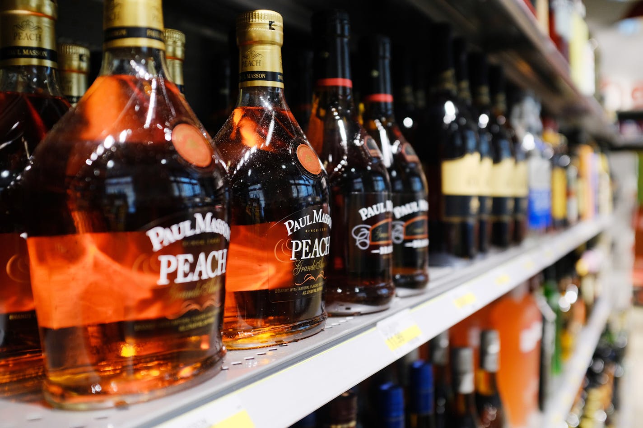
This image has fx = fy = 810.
depth order the gold foil bottle cap at [260, 27] vs the shelf price tag at [400, 333] - farther = shelf price tag
depth to the point at [277, 115] (centimeters) = 64.7
Distance (the shelf price tag at [400, 333], the yellow price tag at [236, 421]) (centimeters) = 22.7
Euclidean distance the blue bottle cap at [421, 387] to the gold foil bottle cap at [260, 27] (centimeters) = 52.6
